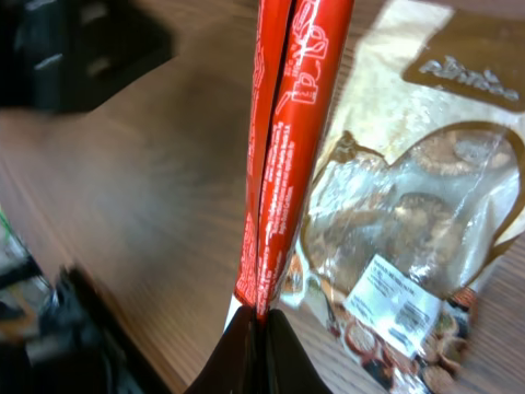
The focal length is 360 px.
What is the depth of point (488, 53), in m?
0.211
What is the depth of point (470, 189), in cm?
20.0
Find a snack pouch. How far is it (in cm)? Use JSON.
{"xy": [473, 120], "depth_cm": 20.2}
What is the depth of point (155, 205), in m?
0.383
